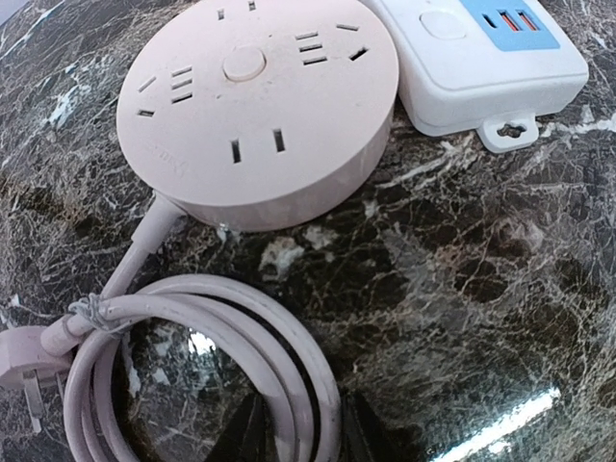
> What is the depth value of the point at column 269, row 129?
Roughly 9.1 centimeters from the viewpoint.
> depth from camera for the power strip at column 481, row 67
Roughly 8.7 centimeters from the viewpoint.
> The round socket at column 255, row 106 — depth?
The depth is 9.3 centimeters.
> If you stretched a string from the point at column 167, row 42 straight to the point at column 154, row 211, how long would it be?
Roughly 6.6 centimeters in a straight line.
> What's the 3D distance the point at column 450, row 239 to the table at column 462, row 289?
~1.8 centimeters
